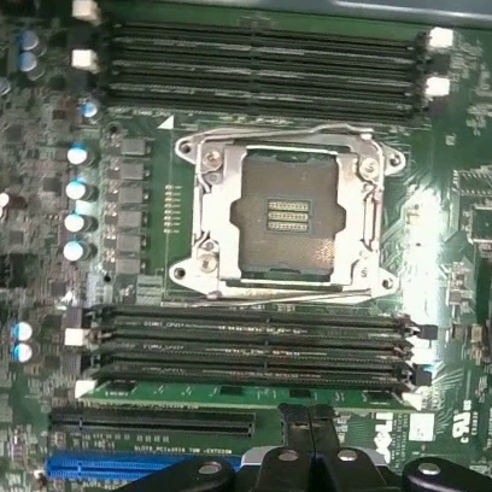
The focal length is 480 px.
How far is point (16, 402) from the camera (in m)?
0.213
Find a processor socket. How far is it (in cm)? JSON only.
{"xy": [283, 214], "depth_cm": 21.2}
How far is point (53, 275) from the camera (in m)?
0.211
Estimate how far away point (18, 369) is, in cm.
21.2
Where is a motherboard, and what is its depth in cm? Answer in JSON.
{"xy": [481, 209], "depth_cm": 21.9}
